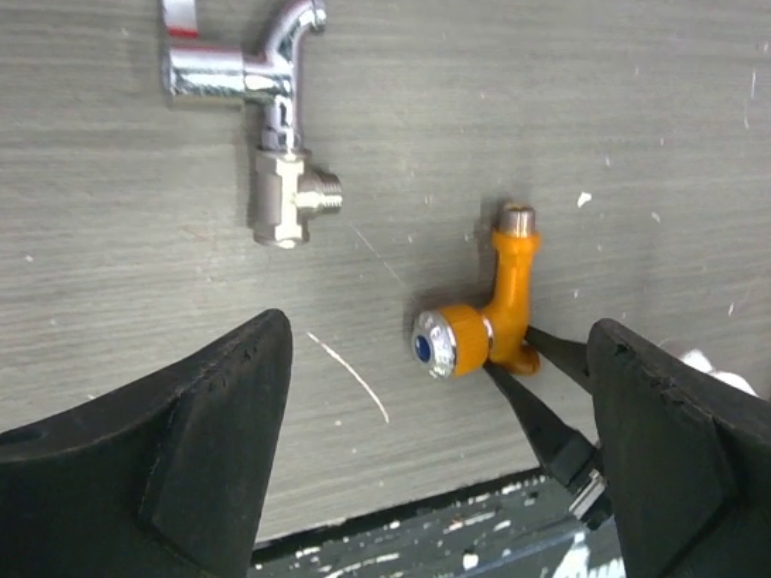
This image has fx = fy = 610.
- In the camera image, is it false that the orange-yellow faucet located at (465, 337) isn't on the silver faucet located at (215, 75)'s left?
- no
- On the horizontal interval spanning the centers of the silver faucet located at (215, 75) and the orange-yellow faucet located at (465, 337), which end, left or right, is the orange-yellow faucet located at (465, 337) at?
- right
- To crop the silver faucet located at (215, 75) out of the photo while keeping the orange-yellow faucet located at (465, 337), which edge should you trim from: top or bottom?
- top
- If you spun the picture half a turn, which of the silver faucet located at (215, 75) or the orange-yellow faucet located at (465, 337) would sit lower in the frame?
- the silver faucet
